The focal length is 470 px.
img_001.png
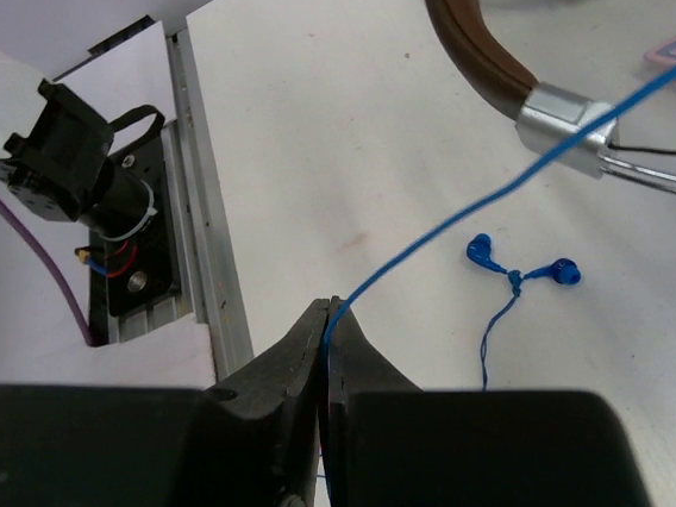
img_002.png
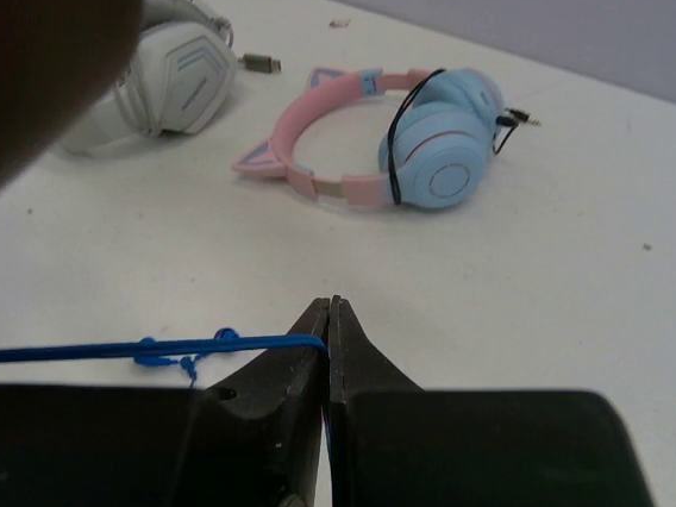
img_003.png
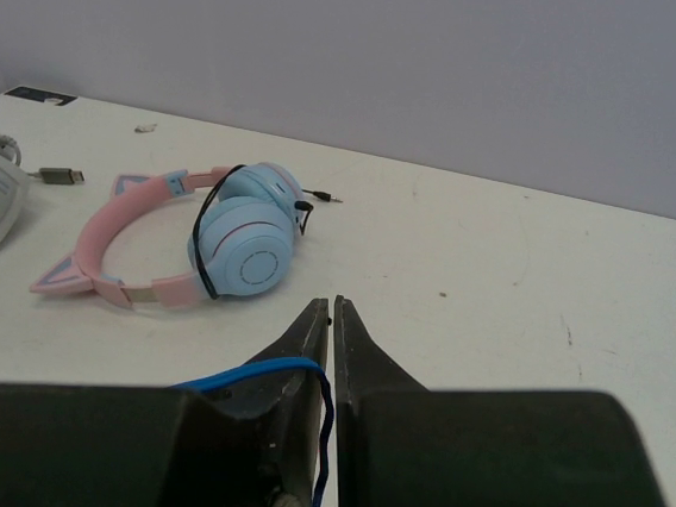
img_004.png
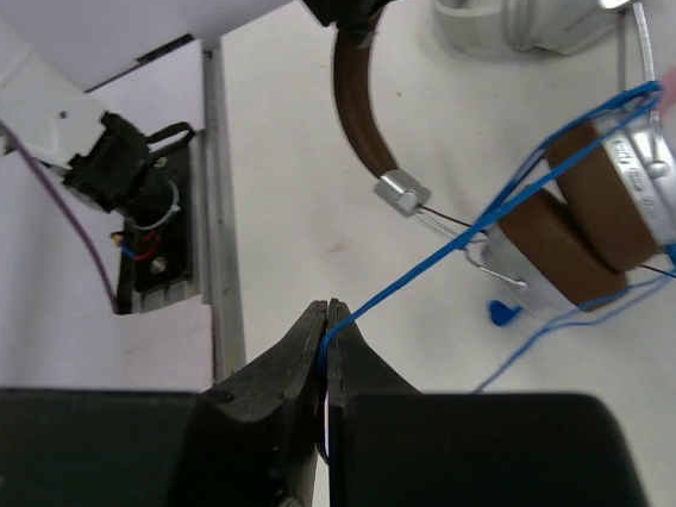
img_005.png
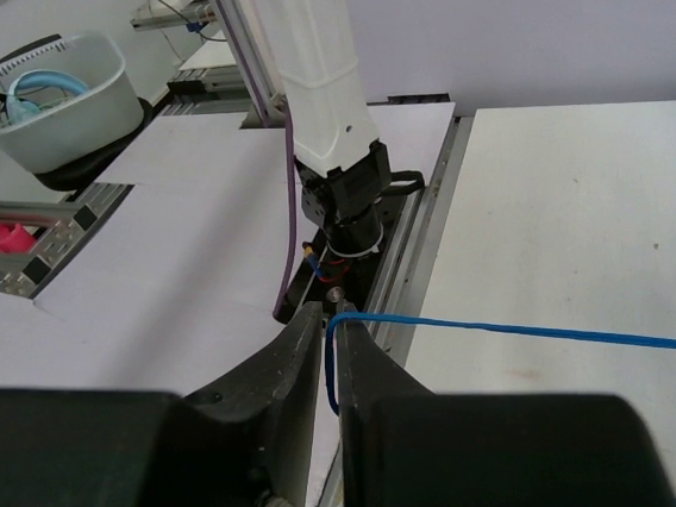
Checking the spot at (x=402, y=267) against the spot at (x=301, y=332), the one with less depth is the spot at (x=301, y=332).
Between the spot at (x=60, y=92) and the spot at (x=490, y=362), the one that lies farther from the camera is the spot at (x=60, y=92).
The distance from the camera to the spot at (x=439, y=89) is 700 mm.
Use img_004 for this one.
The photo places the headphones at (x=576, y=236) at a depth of 230 mm.
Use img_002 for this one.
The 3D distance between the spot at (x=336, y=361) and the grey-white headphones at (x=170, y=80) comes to 412 mm.
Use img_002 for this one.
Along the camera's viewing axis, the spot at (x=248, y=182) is 436 mm out.
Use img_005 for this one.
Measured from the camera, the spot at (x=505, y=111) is 647 mm away.
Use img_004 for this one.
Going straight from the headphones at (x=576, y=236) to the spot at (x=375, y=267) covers 209 mm.
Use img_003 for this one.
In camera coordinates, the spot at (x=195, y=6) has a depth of 573 mm.
